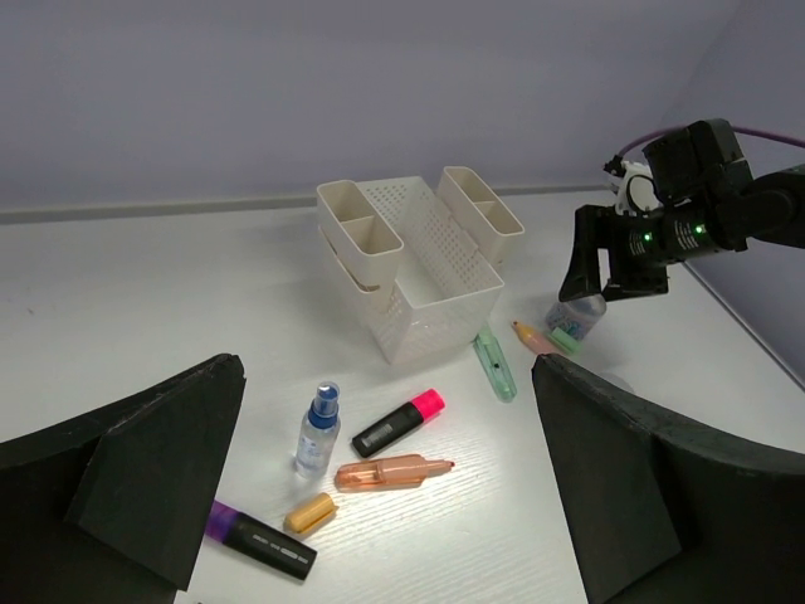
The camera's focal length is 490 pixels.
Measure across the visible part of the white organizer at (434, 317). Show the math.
Real size ≈ 15.9 cm
Edges: (351, 307), (461, 228)
Size in pixels = √((461 - 351)² + (307 - 228)²) = 135 px
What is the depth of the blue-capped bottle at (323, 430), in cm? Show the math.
Real size ≈ 2.8 cm
Edges: (302, 426), (337, 433)
Size in pixels = √((337 - 302)² + (433 - 426)²) = 36 px
Distance = focal length × real size / size in pixels = 490 × 2.8 / 36 = 38.1 cm
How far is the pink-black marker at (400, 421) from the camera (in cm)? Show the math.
Real size ≈ 10.5 cm
Edges: (356, 451), (439, 396)
Size in pixels = √((439 - 356)² + (451 - 396)²) = 100 px
Distance = focal length × real size / size in pixels = 490 × 10.5 / 100 = 51.5 cm
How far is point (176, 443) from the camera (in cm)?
11.0
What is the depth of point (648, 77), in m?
0.81
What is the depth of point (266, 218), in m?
0.66
